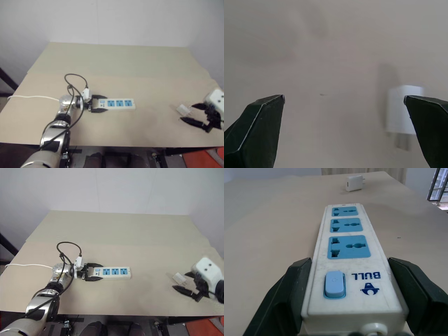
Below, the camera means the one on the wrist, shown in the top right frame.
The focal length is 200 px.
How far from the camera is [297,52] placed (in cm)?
20.6

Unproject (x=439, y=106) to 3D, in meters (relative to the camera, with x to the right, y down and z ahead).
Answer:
(0.039, 0.008, 0.075)

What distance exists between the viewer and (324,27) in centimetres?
22.4

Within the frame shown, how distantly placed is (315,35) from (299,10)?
36 millimetres

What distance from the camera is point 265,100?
83 mm

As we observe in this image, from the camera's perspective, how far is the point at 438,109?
0.075 m

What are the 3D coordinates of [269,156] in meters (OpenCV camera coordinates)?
(-0.026, 0.028, 0.077)

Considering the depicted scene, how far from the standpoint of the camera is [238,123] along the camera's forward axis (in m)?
0.065

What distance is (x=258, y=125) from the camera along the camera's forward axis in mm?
67

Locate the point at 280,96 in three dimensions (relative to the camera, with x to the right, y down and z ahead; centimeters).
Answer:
(-2.8, 0.6, 9.8)

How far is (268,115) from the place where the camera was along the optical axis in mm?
78

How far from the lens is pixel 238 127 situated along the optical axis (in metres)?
0.064

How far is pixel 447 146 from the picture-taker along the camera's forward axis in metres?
0.071
